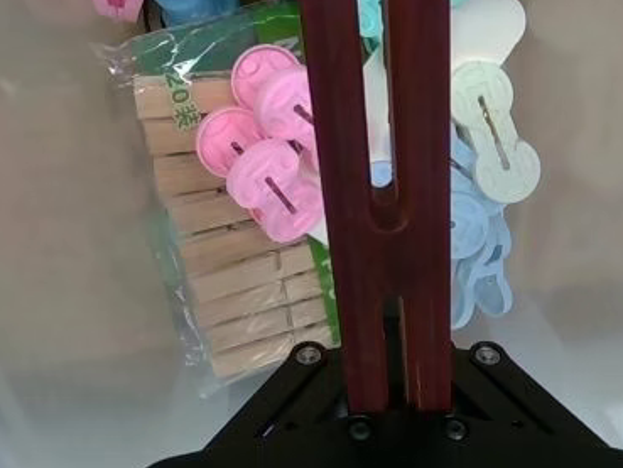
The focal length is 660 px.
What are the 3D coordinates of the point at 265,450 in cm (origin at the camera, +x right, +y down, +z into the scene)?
(-0.8, 3.9, 12.1)

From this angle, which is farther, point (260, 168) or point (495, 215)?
point (495, 215)

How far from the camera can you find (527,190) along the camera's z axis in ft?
0.78

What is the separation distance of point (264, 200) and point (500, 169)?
0.287 feet

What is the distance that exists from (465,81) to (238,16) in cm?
8.3

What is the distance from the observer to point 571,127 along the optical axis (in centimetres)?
28.4

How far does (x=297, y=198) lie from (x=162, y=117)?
5.5 cm

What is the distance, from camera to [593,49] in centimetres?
26.1

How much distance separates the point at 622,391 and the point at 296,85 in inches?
10.58

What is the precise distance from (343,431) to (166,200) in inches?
5.70

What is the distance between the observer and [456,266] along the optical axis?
0.27 m

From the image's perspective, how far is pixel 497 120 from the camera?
0.774 feet

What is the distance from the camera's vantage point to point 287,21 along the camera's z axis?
0.720ft

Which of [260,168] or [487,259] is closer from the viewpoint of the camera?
[260,168]

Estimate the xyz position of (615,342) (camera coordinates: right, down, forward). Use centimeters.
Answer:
(16.2, 5.8, 34.6)

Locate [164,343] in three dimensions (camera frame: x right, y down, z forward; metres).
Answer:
(-0.072, 0.054, 0.334)

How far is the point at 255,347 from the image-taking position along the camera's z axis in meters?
0.28

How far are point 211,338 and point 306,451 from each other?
163 millimetres

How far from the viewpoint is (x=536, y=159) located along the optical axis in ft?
0.78

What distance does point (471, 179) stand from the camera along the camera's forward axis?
0.798 ft
